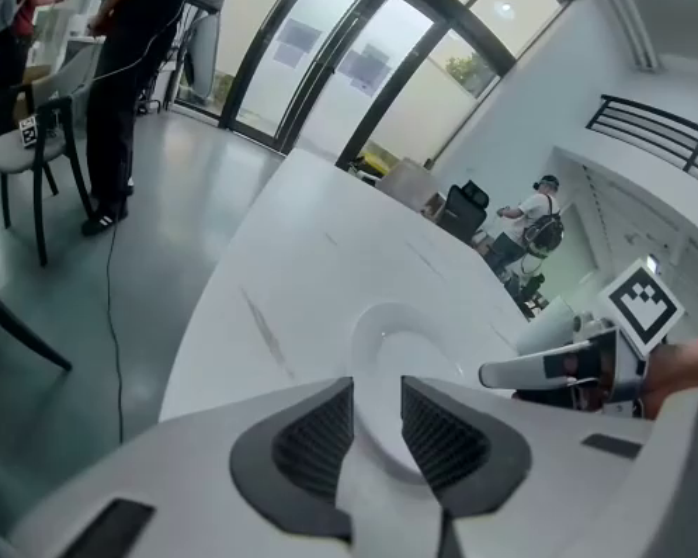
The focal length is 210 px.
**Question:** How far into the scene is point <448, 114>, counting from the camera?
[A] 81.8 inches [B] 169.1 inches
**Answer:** A

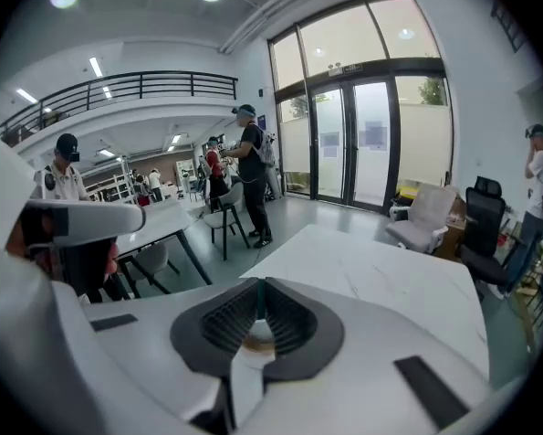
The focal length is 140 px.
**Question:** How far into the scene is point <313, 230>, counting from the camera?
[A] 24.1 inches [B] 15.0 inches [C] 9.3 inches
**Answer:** A

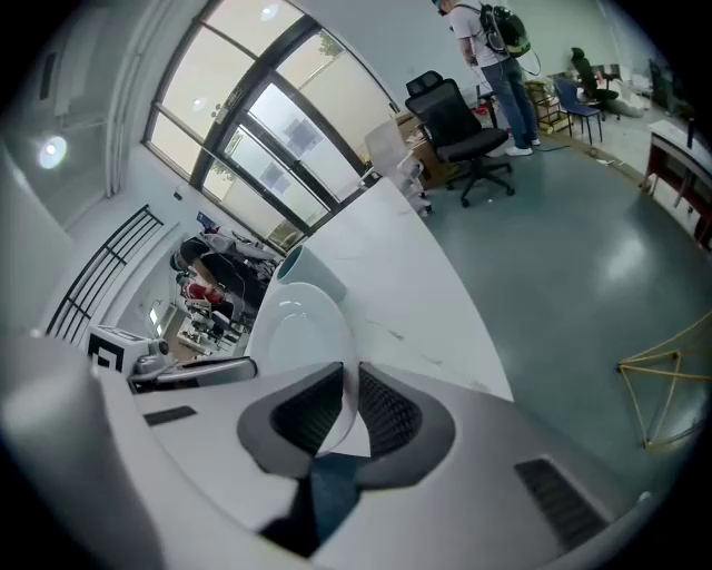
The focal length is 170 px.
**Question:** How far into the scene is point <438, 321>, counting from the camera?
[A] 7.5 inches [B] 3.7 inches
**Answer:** A

